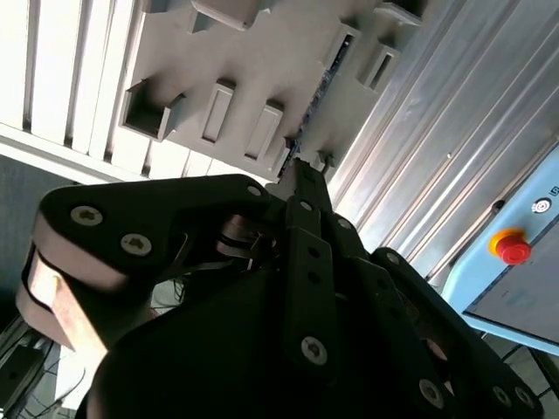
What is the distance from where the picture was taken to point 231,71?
0.993 feet

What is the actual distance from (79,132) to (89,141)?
0.013 metres

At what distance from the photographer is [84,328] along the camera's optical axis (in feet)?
0.228

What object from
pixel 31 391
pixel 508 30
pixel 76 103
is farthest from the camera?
pixel 31 391

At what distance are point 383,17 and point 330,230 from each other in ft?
0.762

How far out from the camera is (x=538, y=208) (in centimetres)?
33.7

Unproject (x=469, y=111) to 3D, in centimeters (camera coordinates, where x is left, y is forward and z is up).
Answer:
(-17.9, 32.2, 9.0)

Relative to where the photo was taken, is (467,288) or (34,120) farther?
(467,288)

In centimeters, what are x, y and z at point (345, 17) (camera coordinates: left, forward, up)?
(-5.5, 28.0, 15.4)

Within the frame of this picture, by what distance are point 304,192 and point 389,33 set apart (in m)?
0.214

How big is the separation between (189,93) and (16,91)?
166 millimetres

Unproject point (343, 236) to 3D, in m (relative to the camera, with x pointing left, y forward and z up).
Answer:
(-0.023, 0.123, -0.011)

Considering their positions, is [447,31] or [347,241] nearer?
[347,241]

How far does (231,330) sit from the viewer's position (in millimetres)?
71

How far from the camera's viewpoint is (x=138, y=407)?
2.01 inches

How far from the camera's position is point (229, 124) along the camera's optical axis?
1.072 feet

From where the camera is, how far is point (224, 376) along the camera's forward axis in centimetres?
6.2

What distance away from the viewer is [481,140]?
1.103ft

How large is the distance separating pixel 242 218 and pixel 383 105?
25.6 cm

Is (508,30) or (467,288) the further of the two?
(467,288)

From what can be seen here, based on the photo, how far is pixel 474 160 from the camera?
13.68 inches

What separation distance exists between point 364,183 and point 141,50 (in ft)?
0.809

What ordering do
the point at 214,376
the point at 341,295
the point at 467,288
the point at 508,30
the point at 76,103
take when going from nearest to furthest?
the point at 214,376 < the point at 341,295 < the point at 508,30 < the point at 76,103 < the point at 467,288
